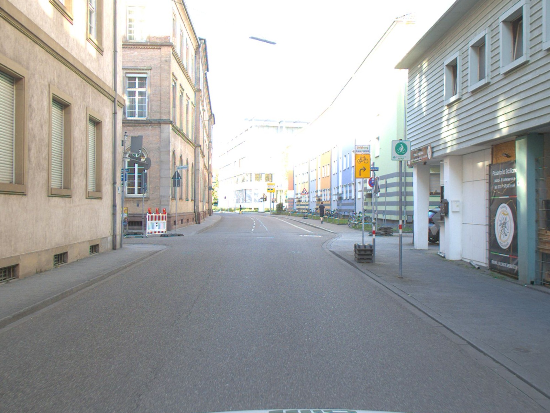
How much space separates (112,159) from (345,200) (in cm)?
3683

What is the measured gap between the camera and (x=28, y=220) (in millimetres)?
11340

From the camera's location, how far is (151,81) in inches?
1248

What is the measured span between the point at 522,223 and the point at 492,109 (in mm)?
2656

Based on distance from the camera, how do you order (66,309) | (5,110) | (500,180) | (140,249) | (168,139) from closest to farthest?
1. (66,309)
2. (5,110)
3. (500,180)
4. (140,249)
5. (168,139)

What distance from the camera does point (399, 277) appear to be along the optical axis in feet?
41.8

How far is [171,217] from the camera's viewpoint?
104ft

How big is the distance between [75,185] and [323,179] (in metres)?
55.0

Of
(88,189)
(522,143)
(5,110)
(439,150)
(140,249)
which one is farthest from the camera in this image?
(140,249)

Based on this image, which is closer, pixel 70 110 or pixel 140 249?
pixel 70 110

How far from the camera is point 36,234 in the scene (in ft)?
38.4

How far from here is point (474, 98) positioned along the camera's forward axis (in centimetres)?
1388

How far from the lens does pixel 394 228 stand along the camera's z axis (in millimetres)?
32955

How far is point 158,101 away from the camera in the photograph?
3168 centimetres

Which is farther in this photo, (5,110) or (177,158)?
(177,158)

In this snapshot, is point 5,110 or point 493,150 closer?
point 5,110

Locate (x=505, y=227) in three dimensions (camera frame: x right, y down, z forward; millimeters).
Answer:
(5418, 476, 12946)

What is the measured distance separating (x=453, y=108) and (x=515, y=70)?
396 centimetres

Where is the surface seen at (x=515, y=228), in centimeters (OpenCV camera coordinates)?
(545, 47, 1250)

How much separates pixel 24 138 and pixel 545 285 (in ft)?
36.1

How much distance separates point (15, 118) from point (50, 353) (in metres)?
6.10

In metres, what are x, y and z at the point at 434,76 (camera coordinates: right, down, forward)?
(4.97, -3.87, 17.21)

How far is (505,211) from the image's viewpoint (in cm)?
1292
